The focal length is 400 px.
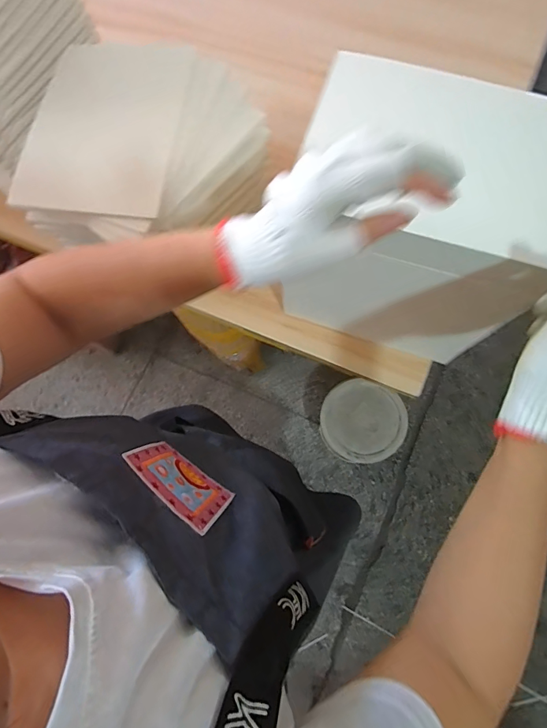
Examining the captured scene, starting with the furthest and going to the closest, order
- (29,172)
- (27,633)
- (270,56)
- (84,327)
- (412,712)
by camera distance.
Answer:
(270,56), (29,172), (84,327), (412,712), (27,633)

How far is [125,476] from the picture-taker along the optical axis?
0.891 feet

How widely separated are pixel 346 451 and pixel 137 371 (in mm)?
799

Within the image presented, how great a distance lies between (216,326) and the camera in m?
0.880

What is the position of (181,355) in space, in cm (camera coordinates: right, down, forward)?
(-33.7, -2.9, 146.6)

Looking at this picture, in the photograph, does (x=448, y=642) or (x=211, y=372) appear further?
(x=211, y=372)

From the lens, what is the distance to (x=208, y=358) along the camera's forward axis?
1.461 m

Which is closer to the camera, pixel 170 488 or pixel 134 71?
pixel 170 488

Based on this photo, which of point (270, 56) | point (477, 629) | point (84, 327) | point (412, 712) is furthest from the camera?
point (270, 56)

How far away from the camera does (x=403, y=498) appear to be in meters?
1.282

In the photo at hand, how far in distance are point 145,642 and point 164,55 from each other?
2.027 ft

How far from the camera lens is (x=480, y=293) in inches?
16.21

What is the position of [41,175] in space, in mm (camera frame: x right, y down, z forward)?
(-278, -226, 489)

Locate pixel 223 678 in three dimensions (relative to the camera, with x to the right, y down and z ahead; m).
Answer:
(-0.025, 0.160, 0.199)

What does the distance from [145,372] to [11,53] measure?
100.9cm

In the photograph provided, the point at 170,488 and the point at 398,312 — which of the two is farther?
the point at 398,312

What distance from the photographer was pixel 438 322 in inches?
19.53

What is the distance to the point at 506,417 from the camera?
0.977 ft

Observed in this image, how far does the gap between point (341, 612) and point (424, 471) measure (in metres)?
0.521

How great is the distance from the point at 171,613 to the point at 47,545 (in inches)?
2.96

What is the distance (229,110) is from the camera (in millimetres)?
524

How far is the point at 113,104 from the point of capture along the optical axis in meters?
0.511

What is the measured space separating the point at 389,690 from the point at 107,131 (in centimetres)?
62.4
